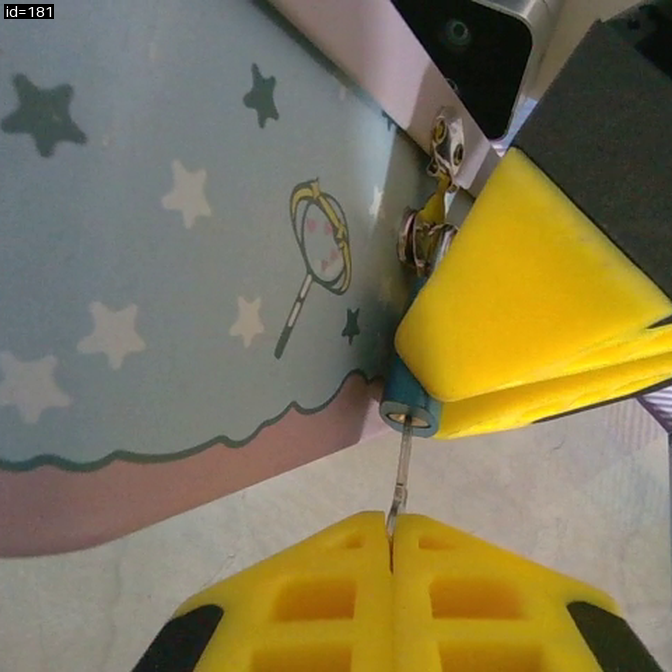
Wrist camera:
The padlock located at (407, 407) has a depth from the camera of 9 centimetres.
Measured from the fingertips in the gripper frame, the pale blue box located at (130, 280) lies 3 centimetres to the left, 5 centimetres up and 2 centimetres back.
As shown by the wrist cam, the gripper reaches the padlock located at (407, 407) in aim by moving up.
